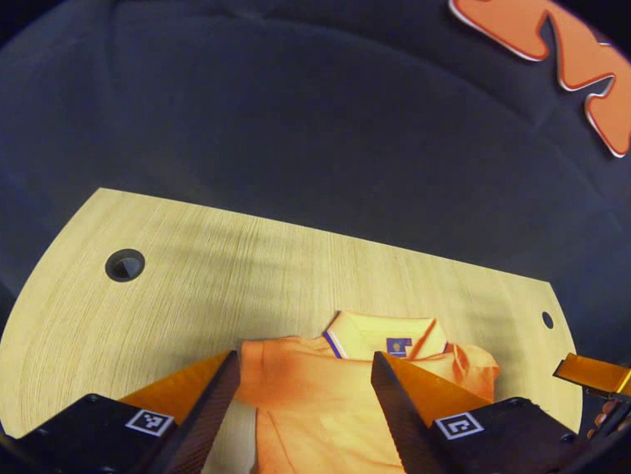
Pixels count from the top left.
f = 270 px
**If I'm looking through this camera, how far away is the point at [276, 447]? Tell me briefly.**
17.7 centimetres, roughly.

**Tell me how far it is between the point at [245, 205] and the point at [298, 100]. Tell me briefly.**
20.3 centimetres

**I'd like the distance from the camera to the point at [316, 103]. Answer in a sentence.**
The camera is 24.8 centimetres from the point at [316, 103].

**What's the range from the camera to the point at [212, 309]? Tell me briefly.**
28.4 centimetres.

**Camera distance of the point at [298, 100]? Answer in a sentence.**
I'd estimate 24.7 centimetres.

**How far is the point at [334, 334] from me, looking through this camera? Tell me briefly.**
29.5 centimetres from the camera.

